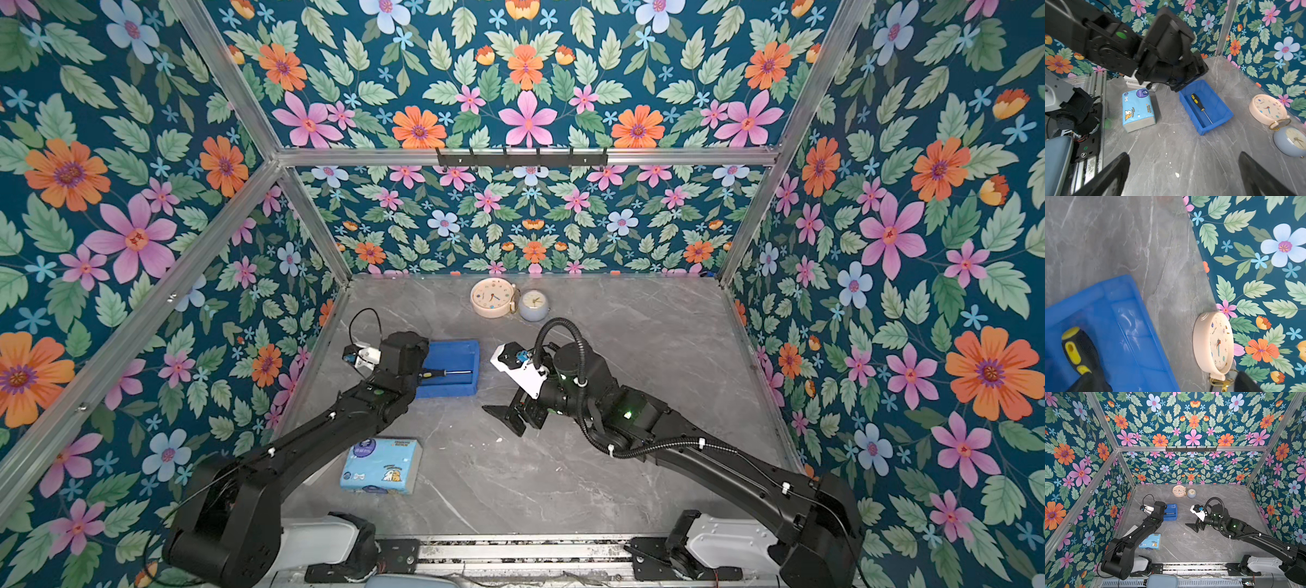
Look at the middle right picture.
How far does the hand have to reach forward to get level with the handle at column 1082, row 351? Approximately 2.5 inches
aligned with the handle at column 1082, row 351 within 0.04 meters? Nope
